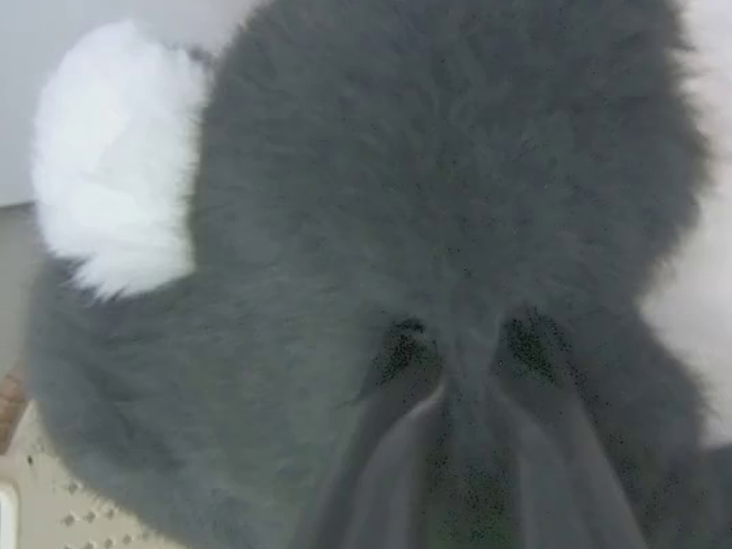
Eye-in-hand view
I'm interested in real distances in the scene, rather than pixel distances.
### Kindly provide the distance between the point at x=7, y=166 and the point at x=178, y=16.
About 16.7 cm.

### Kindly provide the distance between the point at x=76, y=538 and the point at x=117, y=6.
About 22.3 cm.

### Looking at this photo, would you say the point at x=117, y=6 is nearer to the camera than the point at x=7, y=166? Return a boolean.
True

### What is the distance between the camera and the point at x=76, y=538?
About 31.4 cm.

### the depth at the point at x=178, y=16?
About 27.9 cm.

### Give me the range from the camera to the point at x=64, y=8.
About 26.9 cm.

